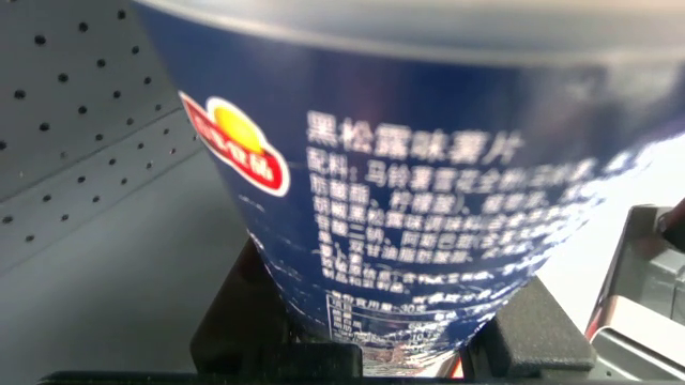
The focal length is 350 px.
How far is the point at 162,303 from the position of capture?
0.329 metres

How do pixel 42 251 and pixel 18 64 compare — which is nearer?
pixel 18 64

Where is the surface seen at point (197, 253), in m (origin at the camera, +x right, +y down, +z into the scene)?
(-0.137, 0.054, 0.330)

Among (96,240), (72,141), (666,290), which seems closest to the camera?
(72,141)

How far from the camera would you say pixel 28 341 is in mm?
270

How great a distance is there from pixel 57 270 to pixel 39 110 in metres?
0.134

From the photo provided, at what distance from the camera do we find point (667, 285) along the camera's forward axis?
0.421 metres

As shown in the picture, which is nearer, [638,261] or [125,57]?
[125,57]

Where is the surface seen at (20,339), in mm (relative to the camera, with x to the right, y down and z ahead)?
(-247, 109, 266)

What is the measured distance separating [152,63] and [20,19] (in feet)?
0.257

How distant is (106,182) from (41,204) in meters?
0.045

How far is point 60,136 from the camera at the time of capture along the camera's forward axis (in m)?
0.237

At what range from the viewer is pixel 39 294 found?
0.274 m

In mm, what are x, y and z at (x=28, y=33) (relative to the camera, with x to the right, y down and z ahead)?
(-179, -93, 198)

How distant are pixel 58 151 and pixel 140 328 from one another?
16.7 cm

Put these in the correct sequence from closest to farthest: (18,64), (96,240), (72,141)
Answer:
(18,64) < (72,141) < (96,240)

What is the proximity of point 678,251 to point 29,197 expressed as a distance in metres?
0.686

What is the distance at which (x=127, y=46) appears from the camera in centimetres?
24.3

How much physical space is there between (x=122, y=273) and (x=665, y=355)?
561 millimetres

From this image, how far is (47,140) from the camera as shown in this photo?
0.232 m

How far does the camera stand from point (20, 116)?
0.701 ft

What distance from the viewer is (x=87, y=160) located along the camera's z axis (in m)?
0.260

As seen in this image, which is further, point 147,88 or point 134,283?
point 134,283
